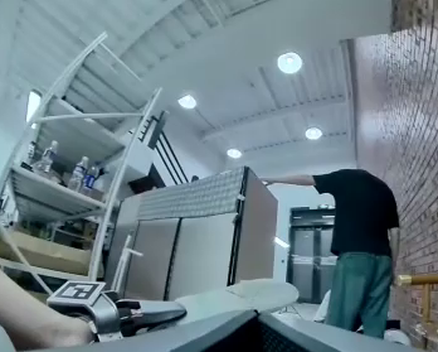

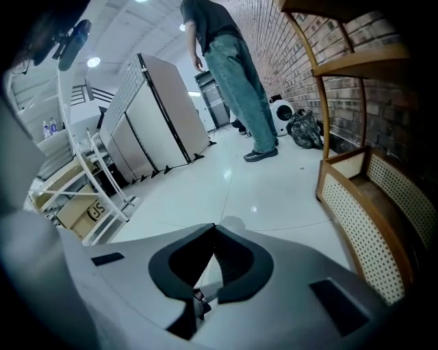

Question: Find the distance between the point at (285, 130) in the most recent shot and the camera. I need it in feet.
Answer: Approximately 3.2 feet

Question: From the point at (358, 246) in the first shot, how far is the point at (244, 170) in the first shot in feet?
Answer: Approximately 4.1 feet

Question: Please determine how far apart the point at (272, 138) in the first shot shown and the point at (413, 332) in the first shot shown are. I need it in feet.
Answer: Approximately 22.5 feet

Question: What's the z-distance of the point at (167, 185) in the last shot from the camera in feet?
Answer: Approximately 3.6 feet

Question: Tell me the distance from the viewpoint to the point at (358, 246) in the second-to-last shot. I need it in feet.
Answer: Approximately 2.9 feet

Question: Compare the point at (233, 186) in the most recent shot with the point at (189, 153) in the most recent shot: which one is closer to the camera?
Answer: The point at (233, 186) in the most recent shot

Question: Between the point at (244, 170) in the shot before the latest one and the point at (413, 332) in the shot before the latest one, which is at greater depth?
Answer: The point at (244, 170) in the shot before the latest one

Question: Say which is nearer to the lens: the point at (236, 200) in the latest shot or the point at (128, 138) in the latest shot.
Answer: The point at (236, 200) in the latest shot

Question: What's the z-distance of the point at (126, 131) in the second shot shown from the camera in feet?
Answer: Approximately 5.0 feet

